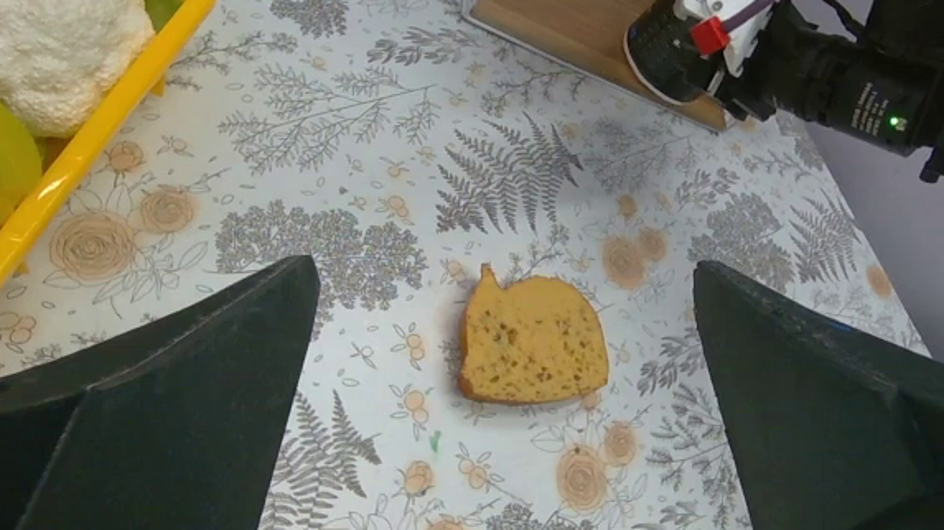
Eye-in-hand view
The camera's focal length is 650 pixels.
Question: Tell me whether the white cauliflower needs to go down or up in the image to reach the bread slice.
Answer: down

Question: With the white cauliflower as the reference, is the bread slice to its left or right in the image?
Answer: right

